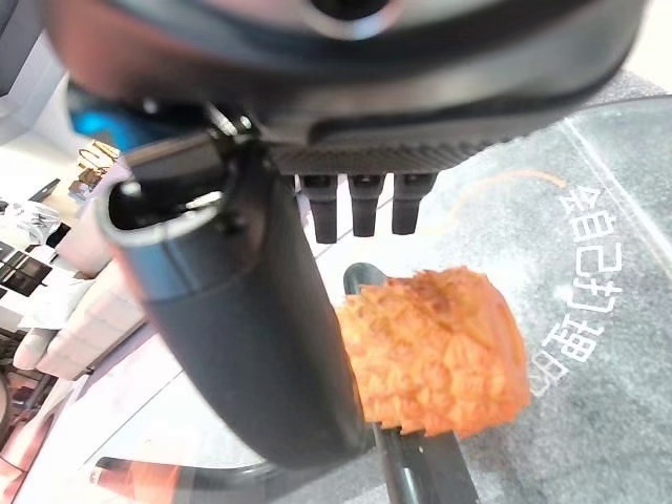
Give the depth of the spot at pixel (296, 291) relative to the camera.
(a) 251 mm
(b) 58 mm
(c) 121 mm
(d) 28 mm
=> b
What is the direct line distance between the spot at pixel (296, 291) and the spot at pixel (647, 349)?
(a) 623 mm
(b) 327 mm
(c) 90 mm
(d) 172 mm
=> d
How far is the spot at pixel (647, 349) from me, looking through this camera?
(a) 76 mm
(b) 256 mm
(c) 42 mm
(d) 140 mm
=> d
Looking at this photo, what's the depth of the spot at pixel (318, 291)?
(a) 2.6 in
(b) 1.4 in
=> a
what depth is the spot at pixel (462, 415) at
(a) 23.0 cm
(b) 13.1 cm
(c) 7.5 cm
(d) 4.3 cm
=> b
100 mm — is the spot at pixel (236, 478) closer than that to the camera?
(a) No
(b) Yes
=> a
